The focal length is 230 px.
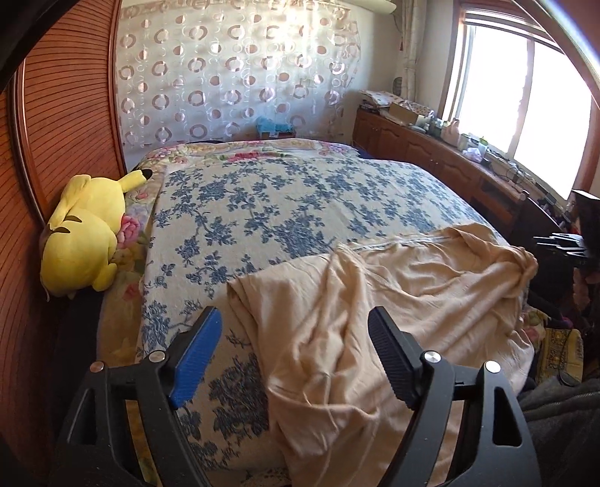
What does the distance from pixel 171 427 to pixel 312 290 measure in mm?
153

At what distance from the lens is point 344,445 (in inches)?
4.14

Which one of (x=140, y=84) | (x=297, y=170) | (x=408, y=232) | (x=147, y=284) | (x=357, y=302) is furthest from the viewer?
(x=140, y=84)

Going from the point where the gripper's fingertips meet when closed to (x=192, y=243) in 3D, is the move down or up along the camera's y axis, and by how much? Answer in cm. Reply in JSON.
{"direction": "up", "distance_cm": 4.6}

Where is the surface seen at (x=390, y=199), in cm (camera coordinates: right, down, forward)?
(17.4, -9.7, 38.3)

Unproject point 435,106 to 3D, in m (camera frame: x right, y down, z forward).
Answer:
(1.276, -1.320, 1.482)

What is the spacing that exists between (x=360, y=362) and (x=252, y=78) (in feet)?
6.92

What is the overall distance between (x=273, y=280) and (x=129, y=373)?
0.455 feet

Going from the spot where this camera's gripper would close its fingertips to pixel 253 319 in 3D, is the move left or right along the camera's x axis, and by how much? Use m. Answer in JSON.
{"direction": "left", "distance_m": 0.033}

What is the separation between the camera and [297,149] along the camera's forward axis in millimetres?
1284

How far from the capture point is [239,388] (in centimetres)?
14.9

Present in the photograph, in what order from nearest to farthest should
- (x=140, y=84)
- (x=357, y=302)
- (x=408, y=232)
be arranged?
(x=357, y=302) < (x=408, y=232) < (x=140, y=84)

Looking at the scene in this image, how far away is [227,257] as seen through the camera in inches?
9.59

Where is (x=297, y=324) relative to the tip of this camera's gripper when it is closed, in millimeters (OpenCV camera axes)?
(3, 16, 30)

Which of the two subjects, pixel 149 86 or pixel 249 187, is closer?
pixel 249 187

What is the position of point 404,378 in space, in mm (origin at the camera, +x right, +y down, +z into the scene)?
(40, 45, 68)

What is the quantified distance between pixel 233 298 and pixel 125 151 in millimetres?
2161

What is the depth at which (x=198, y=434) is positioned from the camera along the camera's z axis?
0.12 metres

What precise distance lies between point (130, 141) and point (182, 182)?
73.82 inches

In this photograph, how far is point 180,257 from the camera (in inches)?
9.23

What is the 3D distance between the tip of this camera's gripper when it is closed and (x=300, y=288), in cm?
5.7

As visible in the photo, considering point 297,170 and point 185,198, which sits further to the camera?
point 297,170

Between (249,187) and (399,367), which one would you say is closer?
(399,367)

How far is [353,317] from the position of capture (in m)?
0.17

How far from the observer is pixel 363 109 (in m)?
1.92

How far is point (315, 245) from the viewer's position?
10.67 inches

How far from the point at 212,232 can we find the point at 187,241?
0.03 metres
